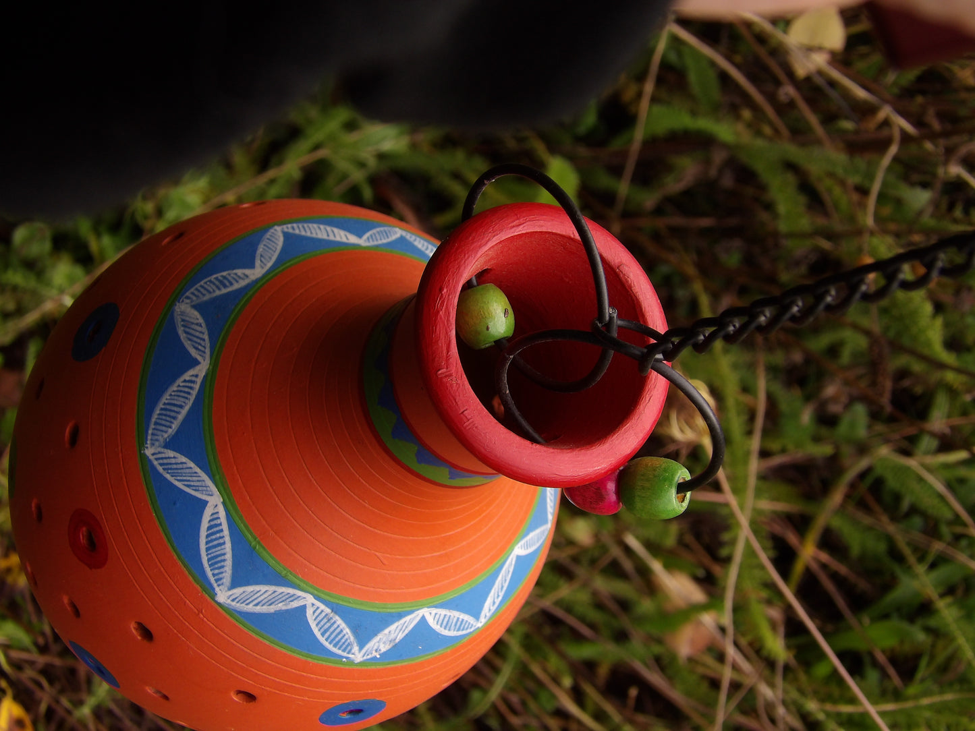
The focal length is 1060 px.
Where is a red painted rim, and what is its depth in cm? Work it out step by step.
Location: (449, 369)
Edge pixels: (481, 214), (576, 483)
Apparent size = √((576 − 481)² + (483 − 214)²) = 285 px
True size ≈ 5.1 cm
Distance = focal length × true size ÷ apparent size = 1060 × 5.1 ÷ 285 = 19.0 cm
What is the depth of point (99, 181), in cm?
28.3
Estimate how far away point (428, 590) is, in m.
0.235
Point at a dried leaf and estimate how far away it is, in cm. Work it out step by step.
Location: (816, 39)
Edge pixels: (797, 76), (834, 7)
Apparent size = √((834 − 797)² + (76 − 7)²) = 78 px
True size ≈ 3.2 cm
Distance = focal length × true size ÷ apparent size = 1060 × 3.2 ÷ 78 = 43.5 cm
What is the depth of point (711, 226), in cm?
49.6
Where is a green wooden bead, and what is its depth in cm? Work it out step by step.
Location: (653, 487)
Edge pixels: (619, 477), (689, 498)
Apparent size = √((689 − 619)² + (498 − 477)²) = 73 px
True size ≈ 1.4 cm
Distance = focal length × true size ÷ apparent size = 1060 × 1.4 ÷ 73 = 20.3 cm
